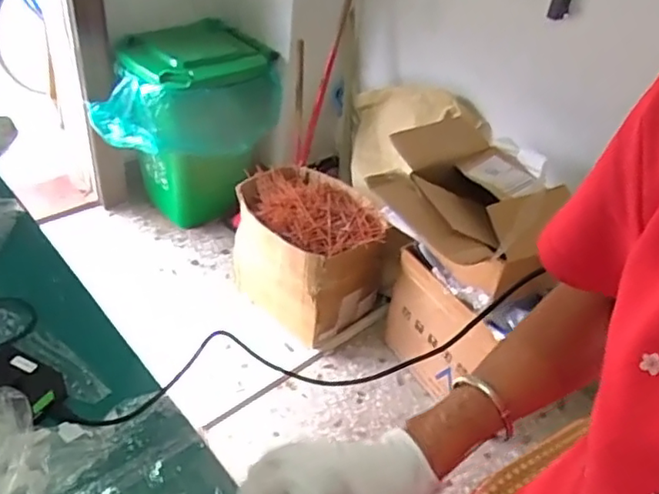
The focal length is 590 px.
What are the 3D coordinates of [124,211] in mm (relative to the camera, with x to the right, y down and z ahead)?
(-693, -121, 1977)

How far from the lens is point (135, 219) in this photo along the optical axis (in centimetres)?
192.6

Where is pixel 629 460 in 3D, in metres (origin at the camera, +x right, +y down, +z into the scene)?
(0.125, 0.089, 0.254)

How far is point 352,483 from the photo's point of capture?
401mm

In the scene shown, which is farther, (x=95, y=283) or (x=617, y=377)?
(x=95, y=283)

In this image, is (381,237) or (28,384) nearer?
(28,384)

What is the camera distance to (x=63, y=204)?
2036mm

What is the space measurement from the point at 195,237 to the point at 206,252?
0.064 metres

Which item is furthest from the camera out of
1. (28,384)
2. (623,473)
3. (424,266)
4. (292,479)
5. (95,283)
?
(95,283)

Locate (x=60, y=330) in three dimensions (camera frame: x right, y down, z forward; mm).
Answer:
(-304, 94, 658)

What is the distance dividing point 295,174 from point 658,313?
1548 mm

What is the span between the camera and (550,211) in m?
1.317

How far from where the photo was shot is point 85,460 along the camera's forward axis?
0.527m

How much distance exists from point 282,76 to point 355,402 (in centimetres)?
103.8

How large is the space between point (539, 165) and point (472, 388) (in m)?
1.158

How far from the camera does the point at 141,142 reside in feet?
5.488

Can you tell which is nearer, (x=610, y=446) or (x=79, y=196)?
(x=610, y=446)

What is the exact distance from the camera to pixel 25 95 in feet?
7.666

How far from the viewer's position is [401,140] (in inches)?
63.05

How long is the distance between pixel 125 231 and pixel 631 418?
5.966 ft

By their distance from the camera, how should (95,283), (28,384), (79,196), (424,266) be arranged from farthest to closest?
(79,196) > (95,283) > (424,266) > (28,384)

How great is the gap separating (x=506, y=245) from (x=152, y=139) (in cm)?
98.8

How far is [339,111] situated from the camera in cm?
216.5
